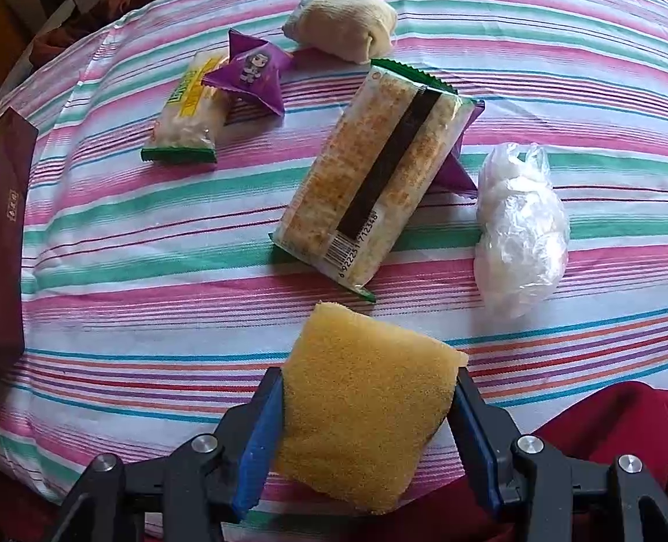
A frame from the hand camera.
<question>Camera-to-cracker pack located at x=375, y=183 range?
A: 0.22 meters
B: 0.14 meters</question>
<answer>B</answer>
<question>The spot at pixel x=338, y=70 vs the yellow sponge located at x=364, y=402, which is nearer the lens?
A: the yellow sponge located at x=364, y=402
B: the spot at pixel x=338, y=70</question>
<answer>A</answer>
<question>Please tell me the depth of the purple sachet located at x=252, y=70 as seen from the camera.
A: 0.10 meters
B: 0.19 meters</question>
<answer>B</answer>
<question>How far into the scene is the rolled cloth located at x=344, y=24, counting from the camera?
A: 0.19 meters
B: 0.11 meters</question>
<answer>A</answer>
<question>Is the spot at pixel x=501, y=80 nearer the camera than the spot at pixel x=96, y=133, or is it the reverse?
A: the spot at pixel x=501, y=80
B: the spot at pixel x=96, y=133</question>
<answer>A</answer>
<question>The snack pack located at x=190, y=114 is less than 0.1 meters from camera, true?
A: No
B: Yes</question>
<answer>A</answer>
